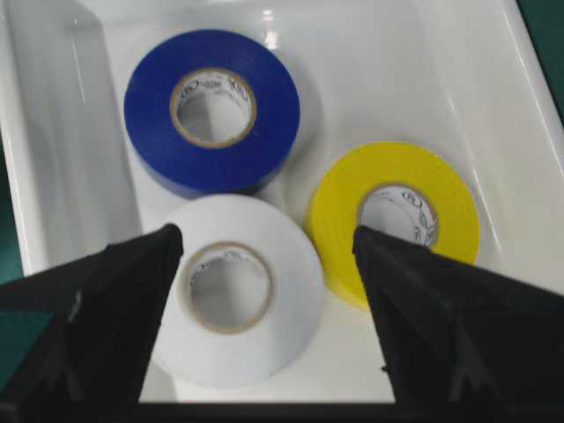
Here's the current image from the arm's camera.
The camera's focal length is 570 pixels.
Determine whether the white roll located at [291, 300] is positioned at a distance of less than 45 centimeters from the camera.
Yes

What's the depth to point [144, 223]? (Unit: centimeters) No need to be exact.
I'd say 25 centimeters.

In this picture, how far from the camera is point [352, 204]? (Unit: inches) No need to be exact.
I'd say 9 inches.

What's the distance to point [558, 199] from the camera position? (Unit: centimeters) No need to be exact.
Its depth is about 24 centimeters.

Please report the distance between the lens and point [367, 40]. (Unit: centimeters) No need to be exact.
Somewhere near 28 centimeters.

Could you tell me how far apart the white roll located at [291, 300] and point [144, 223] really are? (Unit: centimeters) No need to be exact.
roughly 7 centimeters

